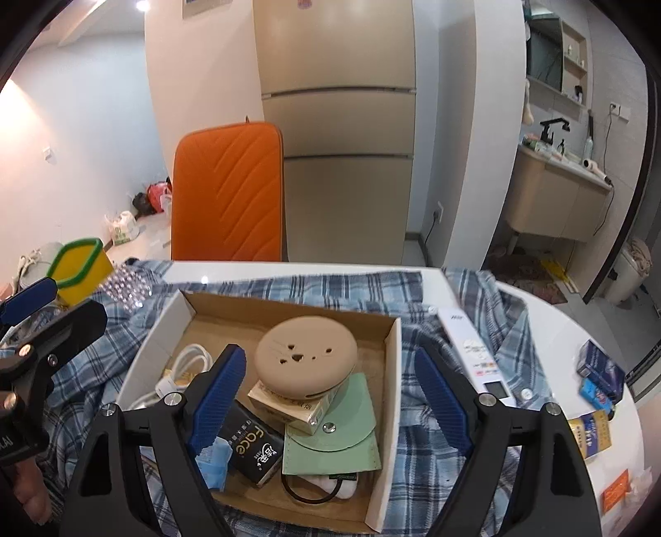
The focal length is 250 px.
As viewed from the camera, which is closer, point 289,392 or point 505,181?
point 289,392

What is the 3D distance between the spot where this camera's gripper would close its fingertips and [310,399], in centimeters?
6.4

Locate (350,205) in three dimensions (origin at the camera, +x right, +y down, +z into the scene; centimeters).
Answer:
(7.7, -28.1, 94.1)

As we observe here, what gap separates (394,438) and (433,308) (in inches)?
6.73

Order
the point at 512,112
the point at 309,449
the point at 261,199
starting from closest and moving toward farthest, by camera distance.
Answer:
the point at 309,449, the point at 261,199, the point at 512,112

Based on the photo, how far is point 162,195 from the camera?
6.448 feet

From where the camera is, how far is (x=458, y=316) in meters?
0.257

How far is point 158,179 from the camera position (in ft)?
8.186

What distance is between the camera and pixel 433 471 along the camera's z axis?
144 millimetres

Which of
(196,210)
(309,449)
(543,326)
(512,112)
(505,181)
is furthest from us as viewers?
(505,181)

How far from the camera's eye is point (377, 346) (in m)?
0.243

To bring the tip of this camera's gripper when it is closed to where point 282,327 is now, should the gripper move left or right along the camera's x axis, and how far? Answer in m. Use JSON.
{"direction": "left", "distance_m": 0.042}

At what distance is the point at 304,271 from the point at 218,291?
0.121 m

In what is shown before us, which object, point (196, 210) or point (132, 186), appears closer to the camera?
point (196, 210)

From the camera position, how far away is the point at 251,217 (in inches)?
18.78

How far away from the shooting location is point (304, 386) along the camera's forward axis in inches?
6.50

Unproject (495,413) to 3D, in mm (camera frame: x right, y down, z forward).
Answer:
(54, 44, 61)

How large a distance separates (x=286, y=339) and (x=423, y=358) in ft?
0.403

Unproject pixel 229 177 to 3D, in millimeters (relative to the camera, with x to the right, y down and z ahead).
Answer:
(-209, -209, 465)

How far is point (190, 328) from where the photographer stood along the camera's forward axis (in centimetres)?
26.2

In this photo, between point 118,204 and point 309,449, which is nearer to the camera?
point 309,449

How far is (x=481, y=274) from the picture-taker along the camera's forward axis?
0.982 feet

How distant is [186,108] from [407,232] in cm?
161.6

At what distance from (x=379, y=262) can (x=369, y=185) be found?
373mm

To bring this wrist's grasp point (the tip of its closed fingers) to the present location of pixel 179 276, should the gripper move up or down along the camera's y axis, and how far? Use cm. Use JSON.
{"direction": "up", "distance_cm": 4.0}

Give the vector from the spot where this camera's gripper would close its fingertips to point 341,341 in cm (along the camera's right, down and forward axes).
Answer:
(0.8, 1.2, 6.3)

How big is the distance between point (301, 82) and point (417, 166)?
2.914 ft
